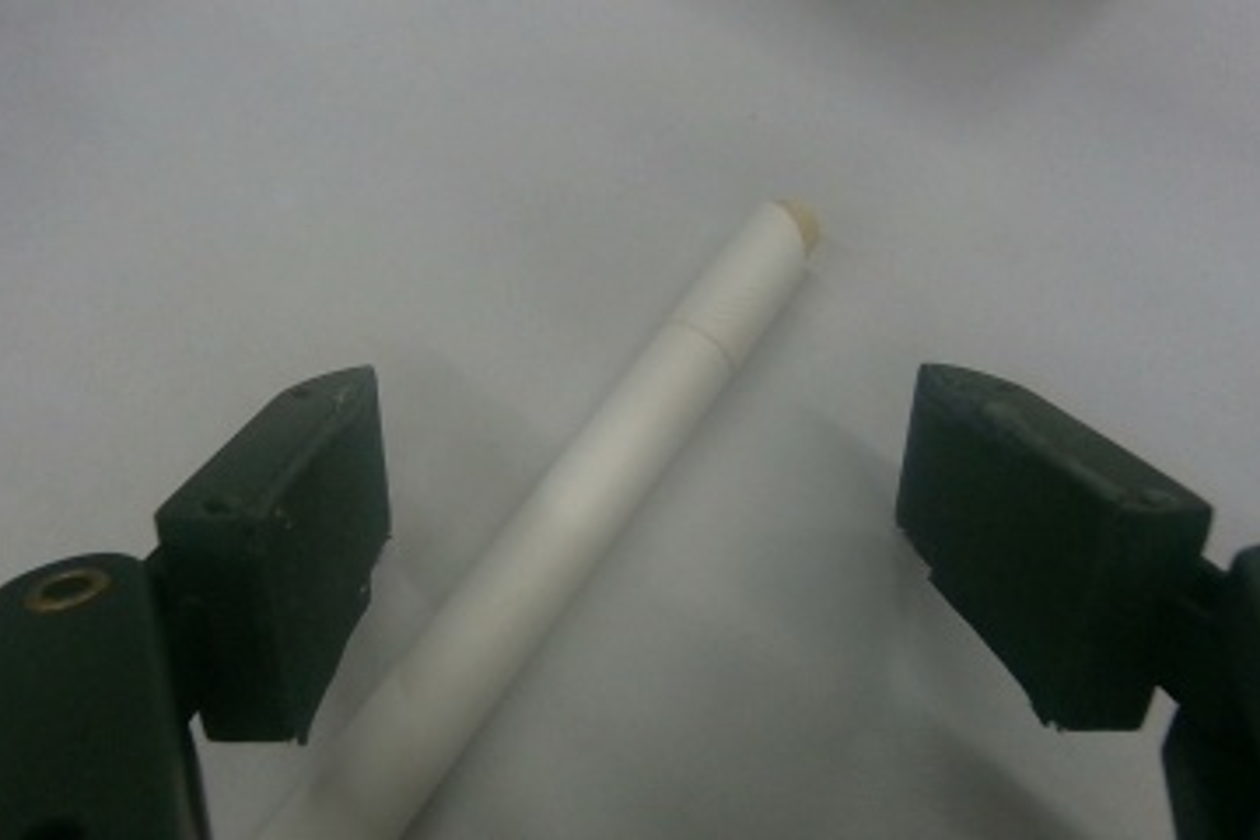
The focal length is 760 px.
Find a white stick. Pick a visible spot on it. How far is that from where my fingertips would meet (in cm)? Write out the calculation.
Where the fingertips would meet: pixel (650, 464), depth ~ 11.2 cm
White stick: pixel (425, 712), depth ~ 8.7 cm
Forward = object depth - fingertip depth = 8.7 - 11.2 = -2.5 cm
Right of the fingertips ~ -2.8 cm
Down from the fingertips ~ 2.7 cm
Total distance = sqrt(forward**2 + right**2 + down**2) = sqrt((-2.5)**2 + (-2.8)**2 + 2.7**2) = 4.6 cm
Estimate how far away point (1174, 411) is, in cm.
11.1
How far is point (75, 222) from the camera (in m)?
0.132
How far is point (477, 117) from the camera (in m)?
0.139
